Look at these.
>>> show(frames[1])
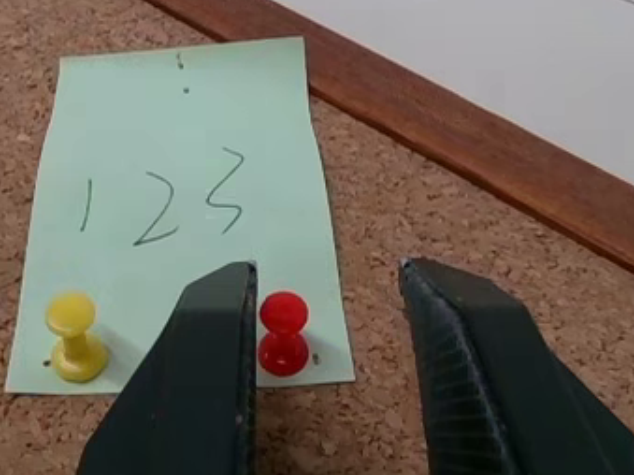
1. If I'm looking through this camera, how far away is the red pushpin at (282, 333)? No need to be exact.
~10 cm
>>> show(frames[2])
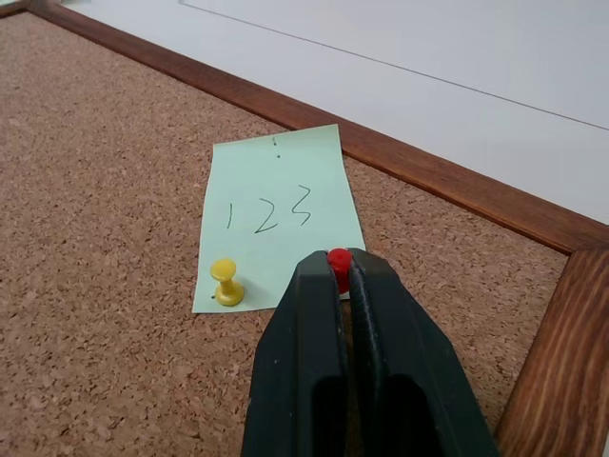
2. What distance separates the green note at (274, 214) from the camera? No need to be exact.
~12 cm
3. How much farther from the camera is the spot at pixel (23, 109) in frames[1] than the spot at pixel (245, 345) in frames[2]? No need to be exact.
4 cm
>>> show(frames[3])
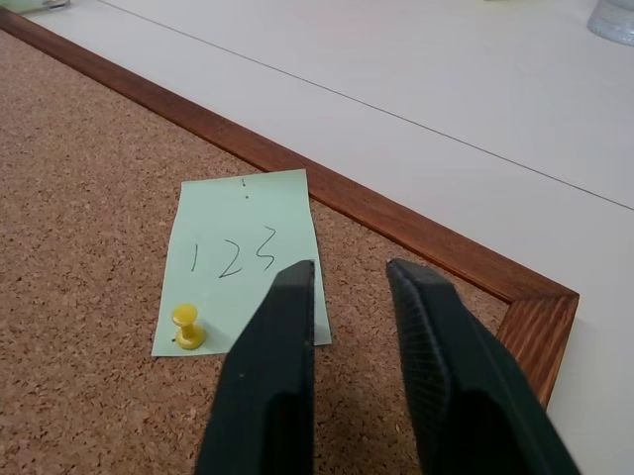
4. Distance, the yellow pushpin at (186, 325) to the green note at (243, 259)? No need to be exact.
~3 cm
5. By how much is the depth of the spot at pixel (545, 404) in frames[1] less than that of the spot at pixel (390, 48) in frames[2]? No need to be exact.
17 cm
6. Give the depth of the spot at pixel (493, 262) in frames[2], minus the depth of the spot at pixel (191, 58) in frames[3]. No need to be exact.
-16 cm
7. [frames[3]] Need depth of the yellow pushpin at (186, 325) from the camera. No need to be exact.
~10 cm
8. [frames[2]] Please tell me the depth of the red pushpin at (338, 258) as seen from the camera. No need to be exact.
~10 cm
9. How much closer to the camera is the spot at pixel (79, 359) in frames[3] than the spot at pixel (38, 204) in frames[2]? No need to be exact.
3 cm
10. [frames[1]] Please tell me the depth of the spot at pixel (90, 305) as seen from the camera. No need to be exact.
~10 cm
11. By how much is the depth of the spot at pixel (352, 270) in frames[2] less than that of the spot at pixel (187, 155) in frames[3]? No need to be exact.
8 cm
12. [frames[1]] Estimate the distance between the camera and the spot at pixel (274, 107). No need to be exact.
~14 cm
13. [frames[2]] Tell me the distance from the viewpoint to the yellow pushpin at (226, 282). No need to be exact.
~10 cm
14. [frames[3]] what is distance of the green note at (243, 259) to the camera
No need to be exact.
~13 cm
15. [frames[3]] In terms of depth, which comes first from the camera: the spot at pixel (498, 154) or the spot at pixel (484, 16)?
The spot at pixel (498, 154)
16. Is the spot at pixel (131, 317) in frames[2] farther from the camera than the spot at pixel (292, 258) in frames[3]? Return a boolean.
False
